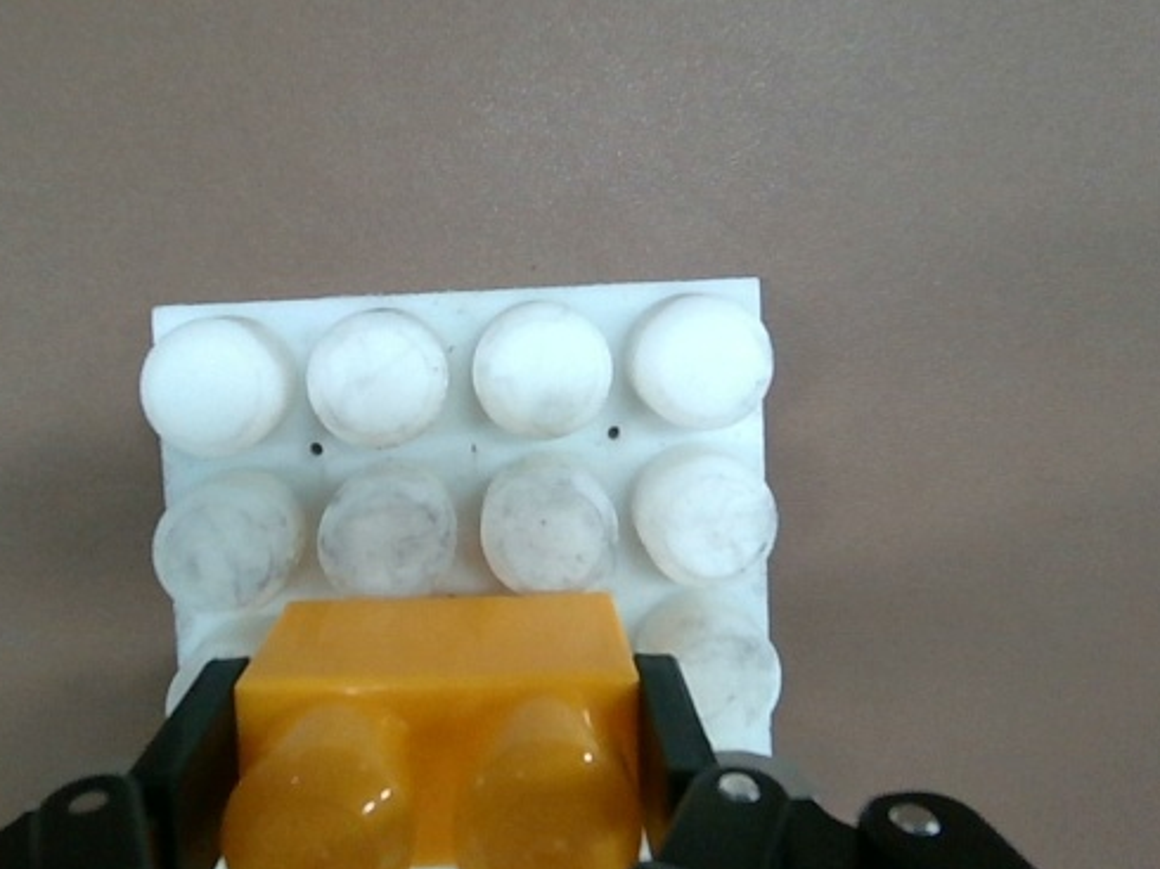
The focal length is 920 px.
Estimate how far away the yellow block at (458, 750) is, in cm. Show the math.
True span: about 5.9 cm
Endpoints: (242, 750), (635, 750)
Apparent span = 635 - 242 = 393 px
Depth = focal length * true span / apparent span = 920 * 5.9 / 393 = 13.8 cm
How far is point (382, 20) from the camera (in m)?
0.192
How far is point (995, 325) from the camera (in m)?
0.201
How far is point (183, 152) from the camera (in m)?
0.193
